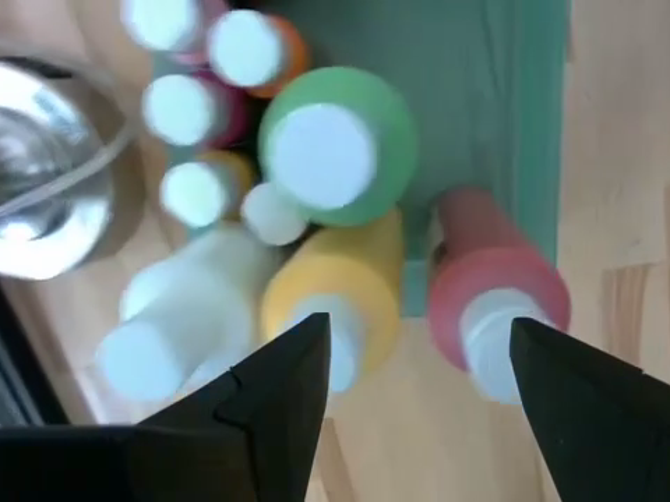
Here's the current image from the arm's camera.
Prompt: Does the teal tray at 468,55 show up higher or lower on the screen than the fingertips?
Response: higher

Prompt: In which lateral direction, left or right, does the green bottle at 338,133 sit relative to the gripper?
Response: left

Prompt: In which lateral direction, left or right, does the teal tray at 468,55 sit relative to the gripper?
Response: right

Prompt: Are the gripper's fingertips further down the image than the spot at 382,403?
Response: no

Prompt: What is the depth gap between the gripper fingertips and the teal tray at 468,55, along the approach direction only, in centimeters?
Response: about 18.3 centimeters

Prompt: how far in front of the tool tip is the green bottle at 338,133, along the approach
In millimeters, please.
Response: about 24 millimeters

